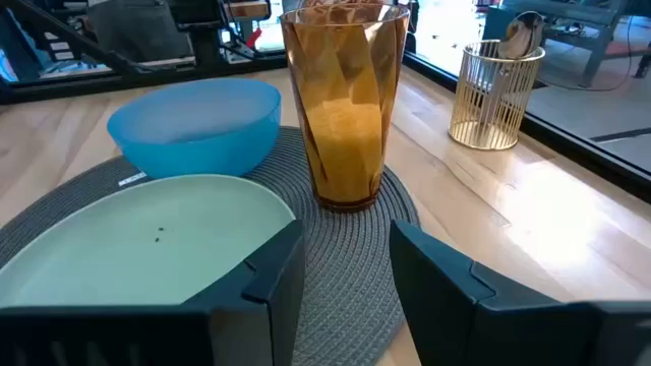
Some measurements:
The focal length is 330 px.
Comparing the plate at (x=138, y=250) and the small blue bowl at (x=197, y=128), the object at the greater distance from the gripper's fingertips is the small blue bowl.
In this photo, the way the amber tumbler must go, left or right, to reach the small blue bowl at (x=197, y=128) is left.
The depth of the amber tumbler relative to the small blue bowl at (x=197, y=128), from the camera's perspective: closer.
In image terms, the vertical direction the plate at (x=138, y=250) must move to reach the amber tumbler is up.
